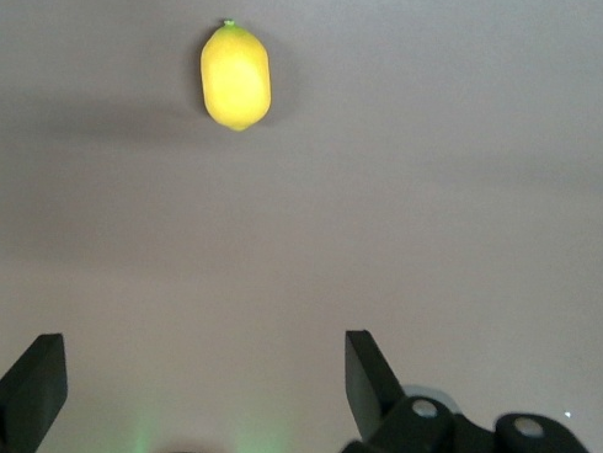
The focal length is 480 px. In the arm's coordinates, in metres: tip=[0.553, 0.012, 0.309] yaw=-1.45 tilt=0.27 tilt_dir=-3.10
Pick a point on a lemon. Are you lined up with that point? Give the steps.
Lemon: at (236, 76)
Spot straight below the gripper: (227, 121)
Offset right in the picture ≈ 0.008 m
Offset up in the picture ≈ 0.039 m
Picture right, in the arm's axes = (cos(yaw), sin(yaw)) = (cos(-1.45), sin(-1.45)) = (0.121, -0.993)
Picture up, in the arm's axes = (-sin(yaw), cos(yaw)) = (0.993, 0.121)
Move = offset right × picture right + offset up × picture up = 0.008 × (0.121, -0.993) + 0.039 × (0.993, 0.121) = (0.040, -0.003) m
Target = tip + move = (0.553, 0.012) + (0.040, -0.003) = (0.593, 0.009) m
Length of the move = √(0.040² + (-0.003)²) = 0.040 m
Lined up (within 0.02 m)? 0.040 ≥ 0.02, so no
